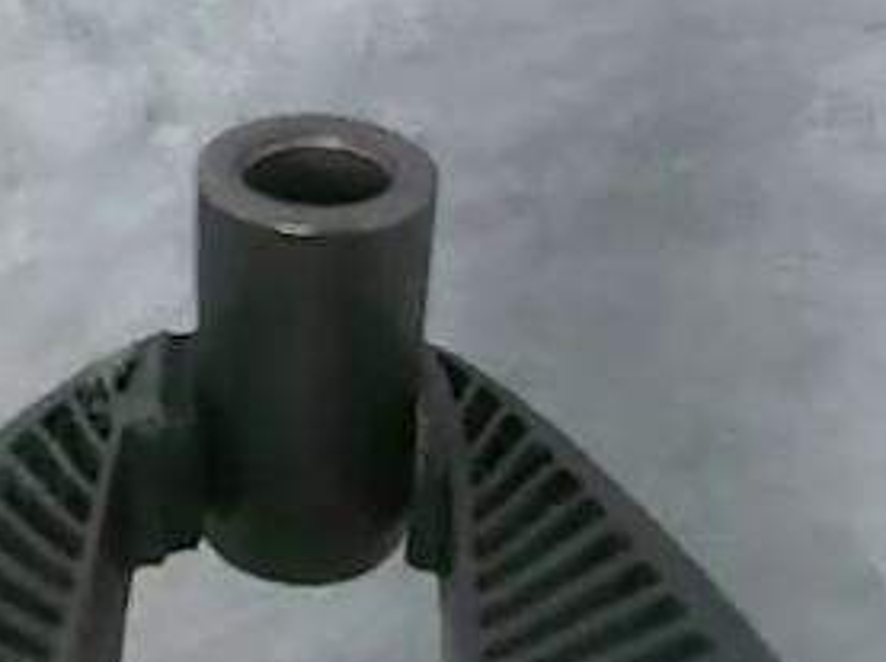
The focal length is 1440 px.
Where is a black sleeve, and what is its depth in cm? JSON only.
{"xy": [315, 292], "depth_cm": 11.5}
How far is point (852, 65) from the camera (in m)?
0.290
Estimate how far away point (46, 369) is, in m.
0.269
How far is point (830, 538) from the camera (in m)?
0.252
